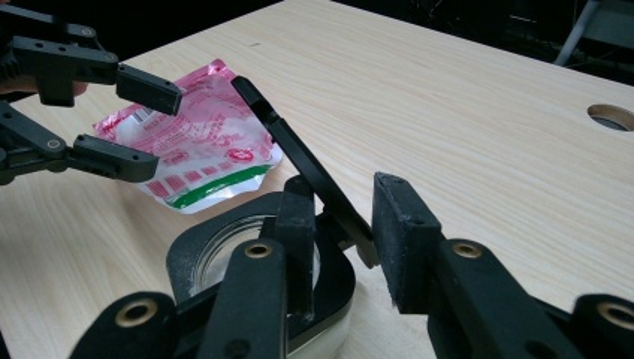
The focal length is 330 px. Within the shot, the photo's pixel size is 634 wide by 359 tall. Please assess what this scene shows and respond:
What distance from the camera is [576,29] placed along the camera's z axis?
50.28 inches

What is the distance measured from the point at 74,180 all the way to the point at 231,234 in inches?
9.19

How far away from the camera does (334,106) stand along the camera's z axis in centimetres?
37.4

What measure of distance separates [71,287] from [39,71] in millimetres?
147

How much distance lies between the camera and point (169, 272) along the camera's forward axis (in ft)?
0.48

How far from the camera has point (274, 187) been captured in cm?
29.0

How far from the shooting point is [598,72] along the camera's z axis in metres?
1.56

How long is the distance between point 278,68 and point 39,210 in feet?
1.00

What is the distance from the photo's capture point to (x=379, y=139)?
0.33m

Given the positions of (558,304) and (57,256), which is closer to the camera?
(558,304)

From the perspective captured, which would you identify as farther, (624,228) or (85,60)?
(624,228)

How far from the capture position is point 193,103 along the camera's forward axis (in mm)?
318

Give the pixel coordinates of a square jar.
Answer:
(195, 253)

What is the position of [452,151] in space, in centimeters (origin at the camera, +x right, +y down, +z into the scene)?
(13.3, -2.7, 31.7)

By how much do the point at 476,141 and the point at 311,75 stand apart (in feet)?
0.71

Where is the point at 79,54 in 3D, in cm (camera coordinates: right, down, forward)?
(-14.6, -7.7, 19.8)

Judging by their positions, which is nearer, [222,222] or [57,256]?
[222,222]

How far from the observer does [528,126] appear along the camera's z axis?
34.1 centimetres
